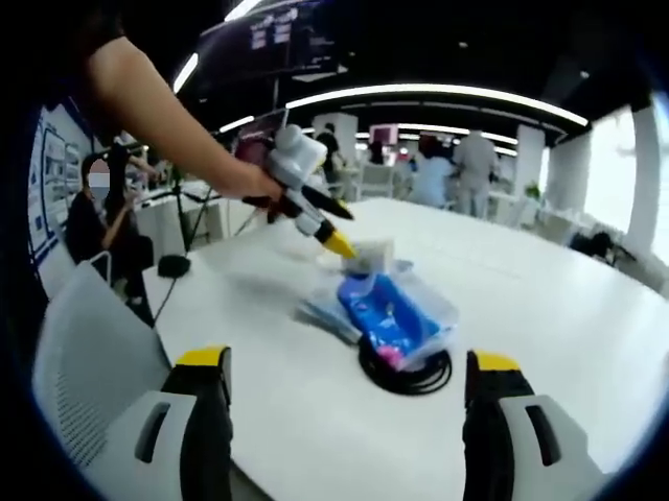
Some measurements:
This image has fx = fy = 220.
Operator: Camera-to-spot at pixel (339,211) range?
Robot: around 37cm
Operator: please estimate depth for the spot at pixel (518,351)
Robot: around 22cm
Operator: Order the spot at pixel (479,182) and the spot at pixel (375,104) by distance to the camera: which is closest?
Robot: the spot at pixel (479,182)
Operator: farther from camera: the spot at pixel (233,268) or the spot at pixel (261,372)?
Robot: the spot at pixel (233,268)
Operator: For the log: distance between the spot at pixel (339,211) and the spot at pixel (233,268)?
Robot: around 25cm
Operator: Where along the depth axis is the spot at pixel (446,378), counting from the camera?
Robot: around 21cm
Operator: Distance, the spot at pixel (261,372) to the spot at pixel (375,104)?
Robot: around 606cm
